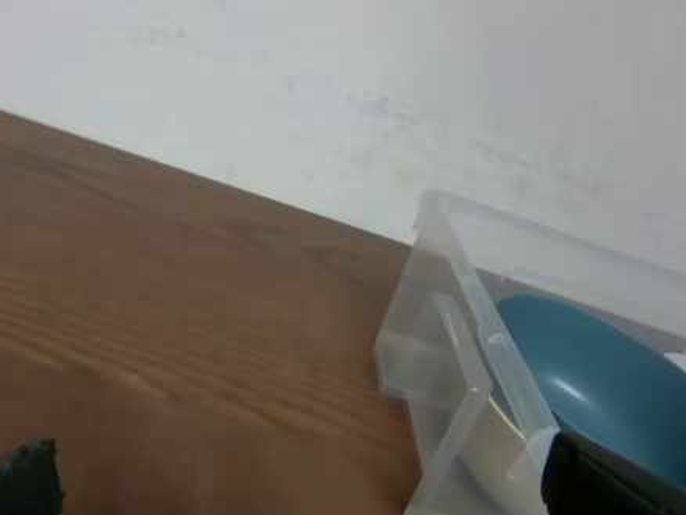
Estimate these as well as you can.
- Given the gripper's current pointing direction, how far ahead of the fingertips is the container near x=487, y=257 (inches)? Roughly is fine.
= 12
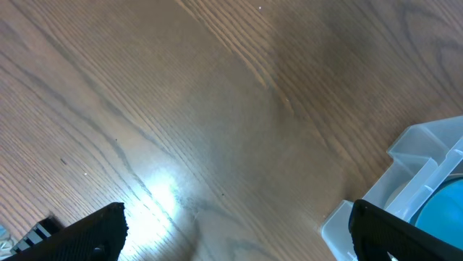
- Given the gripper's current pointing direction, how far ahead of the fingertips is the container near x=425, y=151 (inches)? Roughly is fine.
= 10
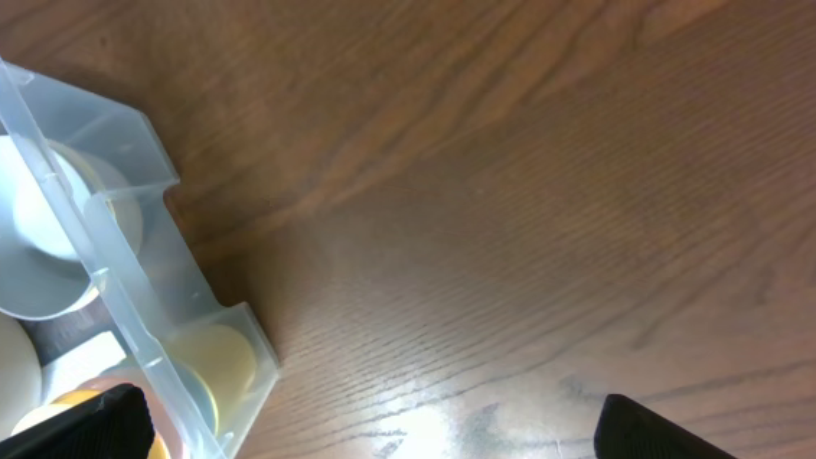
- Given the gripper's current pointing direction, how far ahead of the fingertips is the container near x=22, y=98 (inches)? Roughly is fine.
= 6
